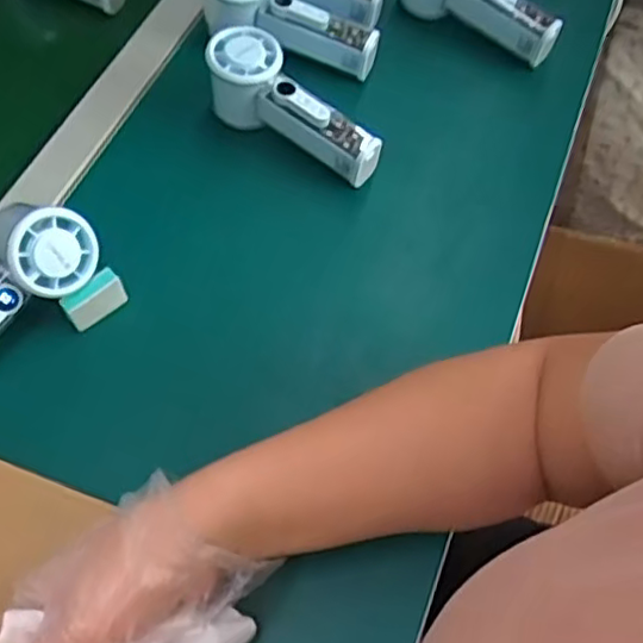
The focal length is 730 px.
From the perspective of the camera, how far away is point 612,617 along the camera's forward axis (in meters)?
0.24

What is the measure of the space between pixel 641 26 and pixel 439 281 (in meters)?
0.50

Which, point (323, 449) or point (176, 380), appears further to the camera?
point (176, 380)

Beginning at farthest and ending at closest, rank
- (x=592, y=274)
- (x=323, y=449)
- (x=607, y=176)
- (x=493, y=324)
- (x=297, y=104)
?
(x=592, y=274), (x=607, y=176), (x=493, y=324), (x=297, y=104), (x=323, y=449)

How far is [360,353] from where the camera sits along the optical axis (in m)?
0.67

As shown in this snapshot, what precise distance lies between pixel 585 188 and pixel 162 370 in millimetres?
583

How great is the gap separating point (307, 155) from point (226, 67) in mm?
88

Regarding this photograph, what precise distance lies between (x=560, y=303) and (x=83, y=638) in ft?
3.07

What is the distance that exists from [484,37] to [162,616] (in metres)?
0.55

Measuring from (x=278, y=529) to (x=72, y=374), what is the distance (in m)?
0.48

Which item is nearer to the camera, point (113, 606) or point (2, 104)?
point (113, 606)

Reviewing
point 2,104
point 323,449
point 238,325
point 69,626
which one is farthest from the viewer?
point 2,104

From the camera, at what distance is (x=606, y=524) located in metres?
0.27

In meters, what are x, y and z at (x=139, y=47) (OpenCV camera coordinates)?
(-0.166, -0.251, 0.677)

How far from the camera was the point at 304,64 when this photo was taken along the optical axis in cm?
64.0

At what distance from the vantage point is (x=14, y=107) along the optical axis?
1289 mm

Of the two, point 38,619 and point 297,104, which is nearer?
point 38,619

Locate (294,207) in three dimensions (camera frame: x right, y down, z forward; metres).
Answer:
(-0.022, -0.096, 0.621)

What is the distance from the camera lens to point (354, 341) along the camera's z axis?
65.9 centimetres

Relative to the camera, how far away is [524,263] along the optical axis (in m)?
0.60

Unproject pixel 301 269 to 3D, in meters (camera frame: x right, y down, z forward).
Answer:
(-0.017, -0.046, 0.657)

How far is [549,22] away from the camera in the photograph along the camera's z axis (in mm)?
626

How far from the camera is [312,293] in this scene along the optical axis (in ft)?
2.19
